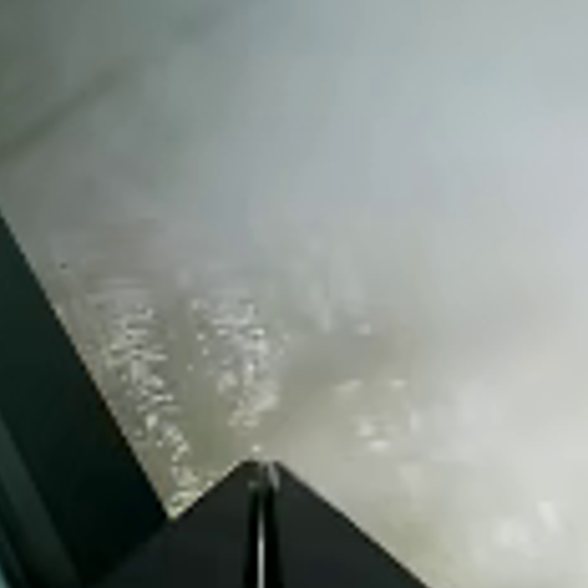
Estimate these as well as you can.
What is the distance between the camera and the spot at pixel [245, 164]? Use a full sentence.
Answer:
Looking through the camera, the spot at pixel [245, 164] is about 20.9 inches away.
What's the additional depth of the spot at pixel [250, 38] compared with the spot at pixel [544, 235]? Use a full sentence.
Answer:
Seen from the camera, the spot at pixel [250, 38] lies further off than the spot at pixel [544, 235] by about 3.8 inches.
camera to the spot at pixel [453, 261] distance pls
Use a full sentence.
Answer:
The spot at pixel [453, 261] is at a depth of 18.8 inches.
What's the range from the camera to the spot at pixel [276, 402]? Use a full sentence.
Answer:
The range from the camera to the spot at pixel [276, 402] is 18.3 inches.
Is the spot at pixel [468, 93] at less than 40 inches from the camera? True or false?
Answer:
true
